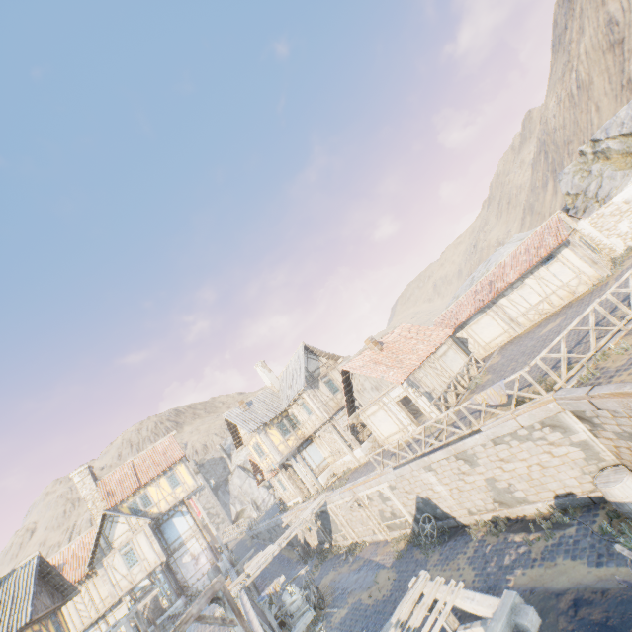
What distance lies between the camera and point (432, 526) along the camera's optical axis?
1547 centimetres

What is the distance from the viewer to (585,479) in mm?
10073

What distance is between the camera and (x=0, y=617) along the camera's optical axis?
50.1 feet

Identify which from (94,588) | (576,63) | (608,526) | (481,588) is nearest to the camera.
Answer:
(608,526)

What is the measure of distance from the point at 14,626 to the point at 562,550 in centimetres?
2322

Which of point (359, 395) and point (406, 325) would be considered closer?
point (359, 395)

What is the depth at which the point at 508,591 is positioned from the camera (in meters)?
5.55

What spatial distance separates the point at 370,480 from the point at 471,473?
646 centimetres

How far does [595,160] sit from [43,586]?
46658 millimetres

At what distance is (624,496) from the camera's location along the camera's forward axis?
8416 mm

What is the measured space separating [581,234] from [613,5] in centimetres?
4697

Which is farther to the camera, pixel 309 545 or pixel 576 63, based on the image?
pixel 576 63

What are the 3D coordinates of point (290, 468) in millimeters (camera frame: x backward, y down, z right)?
(-28330, 13639, -2307)

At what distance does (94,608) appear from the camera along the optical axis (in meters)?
24.0

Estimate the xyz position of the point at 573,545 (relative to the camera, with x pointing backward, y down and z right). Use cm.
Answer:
(-937, 680, 761)

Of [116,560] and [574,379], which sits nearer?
[574,379]

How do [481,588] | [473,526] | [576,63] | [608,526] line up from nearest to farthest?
[608,526] < [481,588] < [473,526] < [576,63]

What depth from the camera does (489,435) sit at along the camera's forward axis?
1171 centimetres

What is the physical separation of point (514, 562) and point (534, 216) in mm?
71084

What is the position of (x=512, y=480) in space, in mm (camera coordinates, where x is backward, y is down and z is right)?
(-11802, 6129, 7338)

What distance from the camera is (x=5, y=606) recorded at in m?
15.8

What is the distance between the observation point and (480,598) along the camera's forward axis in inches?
236

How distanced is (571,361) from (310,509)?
1812 cm
